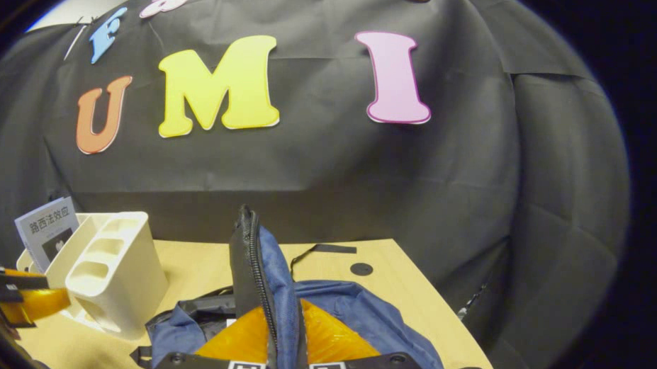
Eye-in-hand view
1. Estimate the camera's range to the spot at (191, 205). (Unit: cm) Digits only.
55.2
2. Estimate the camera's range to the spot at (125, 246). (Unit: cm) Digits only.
24.5
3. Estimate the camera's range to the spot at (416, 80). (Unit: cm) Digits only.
51.7
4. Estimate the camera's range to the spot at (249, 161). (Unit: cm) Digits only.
55.2
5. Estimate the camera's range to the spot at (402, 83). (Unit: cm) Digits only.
51.6
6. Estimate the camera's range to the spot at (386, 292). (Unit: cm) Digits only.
43.1
